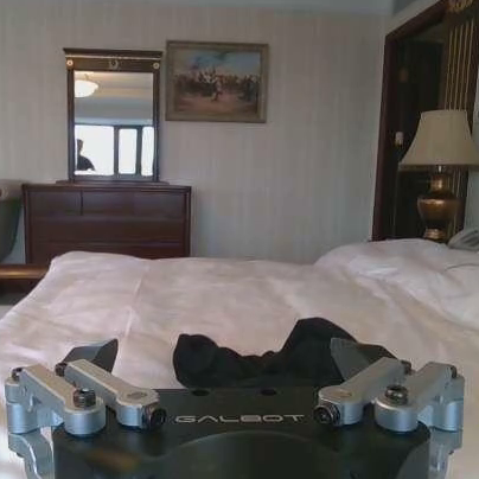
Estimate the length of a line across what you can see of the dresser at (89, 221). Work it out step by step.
Actual size ≈ 113.9 cm
Edges: (25, 224), (190, 218)
Apparent size = √((190 − 25)² + (224 − 218)²) = 165 px
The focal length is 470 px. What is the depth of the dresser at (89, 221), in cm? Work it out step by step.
Distance from the camera = focal length × actual size ÷ apparent size = 470 × 113.9 ÷ 165 = 324.4 cm
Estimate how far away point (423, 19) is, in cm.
315.1
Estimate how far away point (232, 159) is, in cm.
376.7
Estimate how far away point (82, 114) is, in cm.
357.9
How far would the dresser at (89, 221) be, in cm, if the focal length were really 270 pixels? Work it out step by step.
Distance from the camera = focal length × actual size ÷ apparent size = 270 × 113.9 ÷ 165 = 186.4 cm
